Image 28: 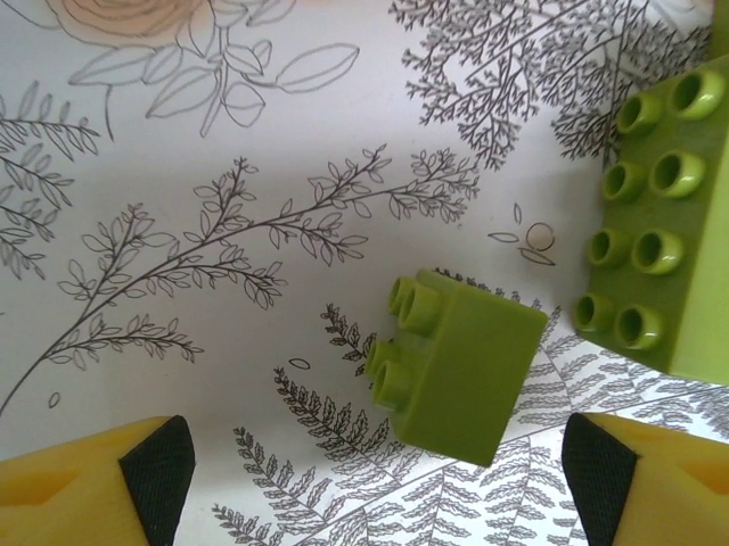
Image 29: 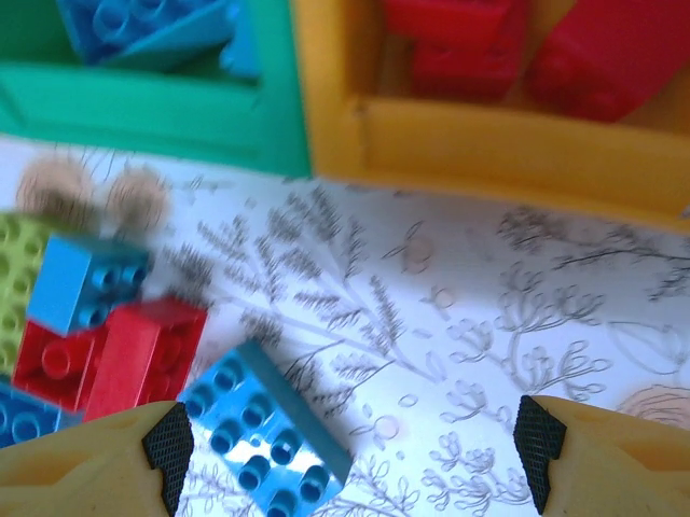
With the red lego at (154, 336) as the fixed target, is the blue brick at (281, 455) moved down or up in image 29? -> up
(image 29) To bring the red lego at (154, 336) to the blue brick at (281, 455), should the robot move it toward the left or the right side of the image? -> right
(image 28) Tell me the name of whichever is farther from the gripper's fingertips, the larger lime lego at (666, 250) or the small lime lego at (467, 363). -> larger lime lego
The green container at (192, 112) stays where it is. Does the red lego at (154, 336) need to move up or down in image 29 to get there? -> up
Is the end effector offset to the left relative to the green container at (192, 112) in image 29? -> No.
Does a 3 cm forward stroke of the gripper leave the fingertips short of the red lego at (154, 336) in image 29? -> Yes.
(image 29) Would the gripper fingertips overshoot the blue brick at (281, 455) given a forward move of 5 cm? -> Yes.
